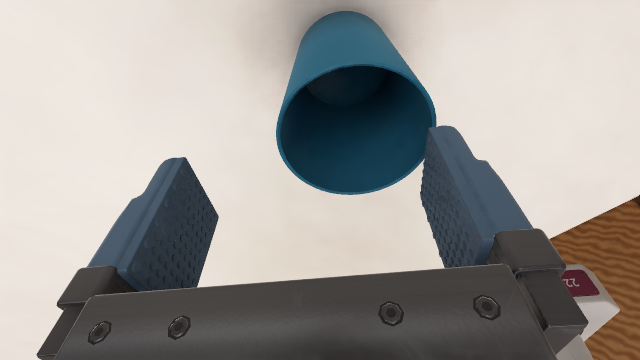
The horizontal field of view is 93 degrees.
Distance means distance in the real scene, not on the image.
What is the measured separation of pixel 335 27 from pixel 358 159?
70mm

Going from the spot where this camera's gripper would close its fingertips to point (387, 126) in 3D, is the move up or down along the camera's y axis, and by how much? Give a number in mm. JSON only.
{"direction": "up", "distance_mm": 30}

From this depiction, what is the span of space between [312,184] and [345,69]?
87 mm

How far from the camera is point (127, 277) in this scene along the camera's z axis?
87mm

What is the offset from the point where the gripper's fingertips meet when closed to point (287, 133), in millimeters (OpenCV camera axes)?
(-12, -22, 19)

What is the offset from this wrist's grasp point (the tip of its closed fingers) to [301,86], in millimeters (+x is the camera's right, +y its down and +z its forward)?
(-3, -35, -14)

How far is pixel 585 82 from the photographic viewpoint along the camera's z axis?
213 millimetres

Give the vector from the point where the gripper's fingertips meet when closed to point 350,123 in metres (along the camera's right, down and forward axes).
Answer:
(0.024, -0.036, 0.068)

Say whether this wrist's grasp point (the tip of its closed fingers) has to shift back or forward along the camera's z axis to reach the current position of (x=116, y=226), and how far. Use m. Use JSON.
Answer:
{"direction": "back", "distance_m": 0.034}

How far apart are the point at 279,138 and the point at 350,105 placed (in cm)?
9.4

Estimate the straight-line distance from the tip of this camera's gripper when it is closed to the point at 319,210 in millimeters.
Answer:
174

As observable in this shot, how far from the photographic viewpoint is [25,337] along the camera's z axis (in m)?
0.52

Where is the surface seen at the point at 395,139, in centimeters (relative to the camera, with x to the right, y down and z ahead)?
(4.1, -2.2, 16.7)

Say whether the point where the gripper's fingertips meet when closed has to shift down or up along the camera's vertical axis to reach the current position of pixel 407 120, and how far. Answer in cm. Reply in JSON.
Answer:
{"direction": "up", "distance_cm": 3.0}

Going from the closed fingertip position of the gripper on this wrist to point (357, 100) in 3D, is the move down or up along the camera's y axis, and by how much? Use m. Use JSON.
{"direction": "up", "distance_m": 0.054}

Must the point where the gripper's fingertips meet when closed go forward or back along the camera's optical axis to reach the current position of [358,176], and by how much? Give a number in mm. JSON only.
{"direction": "forward", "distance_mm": 34}

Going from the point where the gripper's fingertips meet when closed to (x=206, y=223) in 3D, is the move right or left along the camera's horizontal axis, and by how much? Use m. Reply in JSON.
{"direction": "left", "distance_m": 0.045}

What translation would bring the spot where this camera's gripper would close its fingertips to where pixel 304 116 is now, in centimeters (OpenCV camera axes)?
(-0.5, -3.7, 5.2)

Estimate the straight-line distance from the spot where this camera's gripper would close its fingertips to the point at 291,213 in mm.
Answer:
179

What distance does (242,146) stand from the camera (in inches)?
9.79
